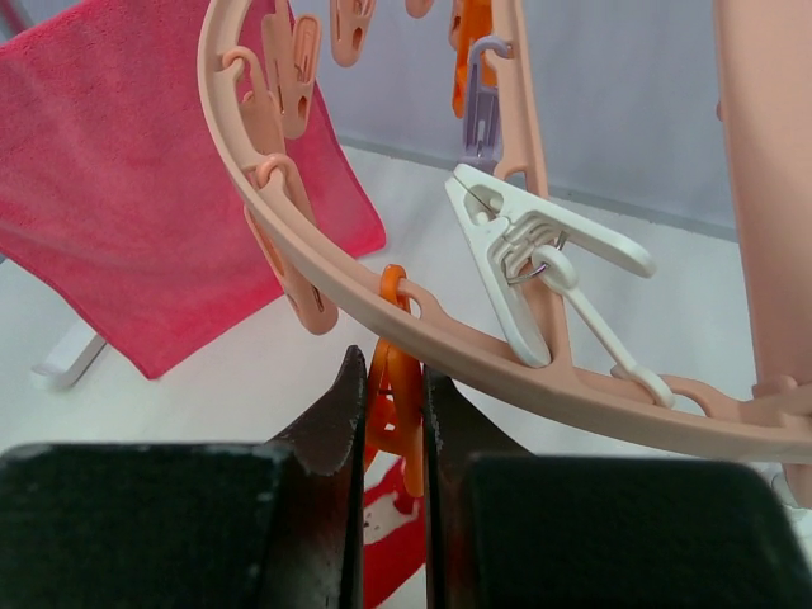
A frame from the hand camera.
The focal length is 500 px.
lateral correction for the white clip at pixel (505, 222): Right
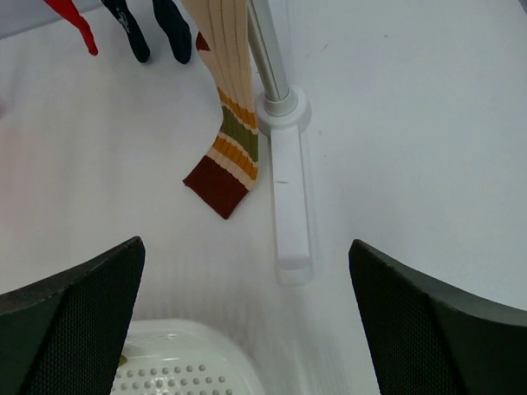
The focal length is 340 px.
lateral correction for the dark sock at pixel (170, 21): Left
